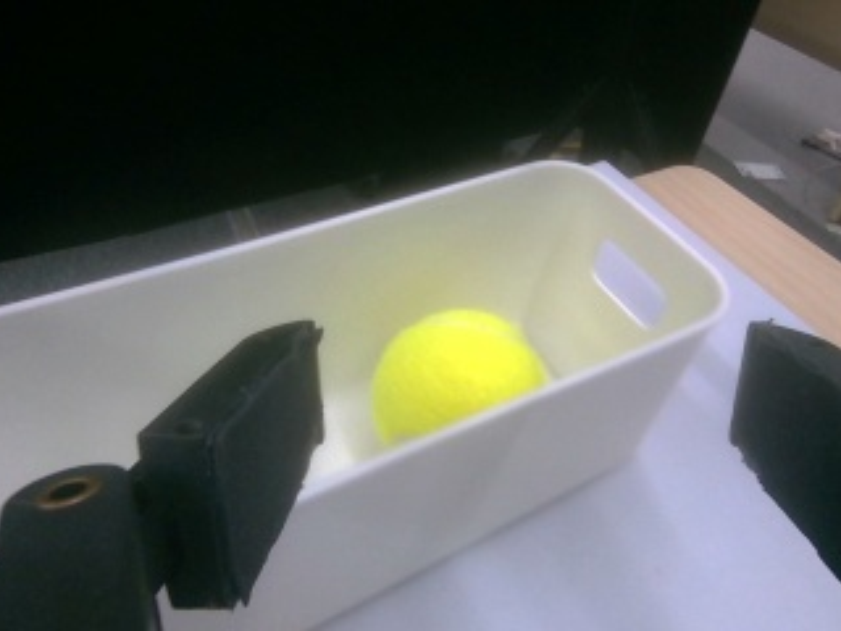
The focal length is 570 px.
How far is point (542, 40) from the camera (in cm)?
117.5
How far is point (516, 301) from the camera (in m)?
0.275
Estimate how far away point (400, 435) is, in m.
0.211
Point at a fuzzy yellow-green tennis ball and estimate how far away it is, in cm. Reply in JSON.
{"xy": [461, 361], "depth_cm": 20.5}
